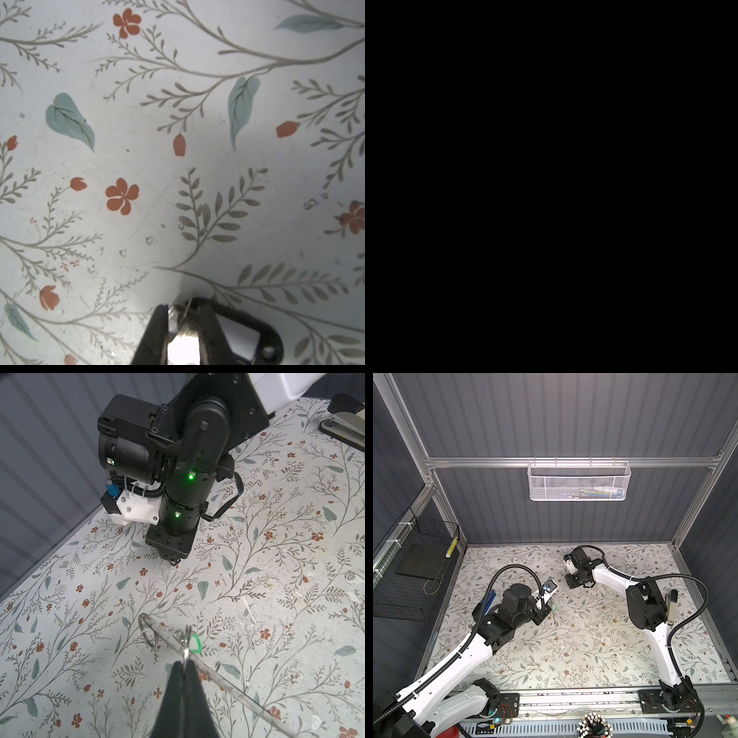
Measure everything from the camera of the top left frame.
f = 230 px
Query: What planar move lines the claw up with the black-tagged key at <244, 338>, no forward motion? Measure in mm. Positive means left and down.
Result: (-28, +17)
